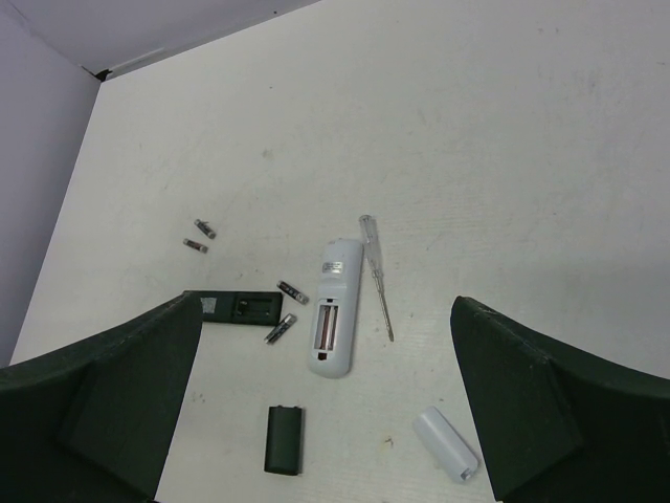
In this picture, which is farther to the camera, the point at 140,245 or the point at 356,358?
the point at 140,245

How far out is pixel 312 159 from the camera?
0.521 meters

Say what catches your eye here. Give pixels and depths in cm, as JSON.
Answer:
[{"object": "batteries", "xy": [292, 291], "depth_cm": 46.3}, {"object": "white remote", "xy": [333, 304], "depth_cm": 42.0}]

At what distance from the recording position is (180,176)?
634 millimetres

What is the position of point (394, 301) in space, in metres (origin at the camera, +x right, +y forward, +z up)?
(0.061, 0.412, -0.051)

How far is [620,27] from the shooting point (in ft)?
1.289

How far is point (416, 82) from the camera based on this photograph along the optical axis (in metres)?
0.484

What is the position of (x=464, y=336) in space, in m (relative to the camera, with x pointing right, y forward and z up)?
(0.042, 0.133, -0.028)

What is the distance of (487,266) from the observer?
0.381 m

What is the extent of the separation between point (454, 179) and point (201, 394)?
37.6 cm

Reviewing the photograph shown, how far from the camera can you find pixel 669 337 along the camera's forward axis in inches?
11.95

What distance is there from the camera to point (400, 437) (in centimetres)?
36.9

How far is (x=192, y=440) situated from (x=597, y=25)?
0.616 metres

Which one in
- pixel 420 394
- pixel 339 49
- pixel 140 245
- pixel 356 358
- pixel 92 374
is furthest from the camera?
pixel 140 245

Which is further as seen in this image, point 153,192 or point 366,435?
point 153,192

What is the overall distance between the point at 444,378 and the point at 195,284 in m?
0.342

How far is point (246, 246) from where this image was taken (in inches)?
20.68

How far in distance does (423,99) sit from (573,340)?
0.298 metres
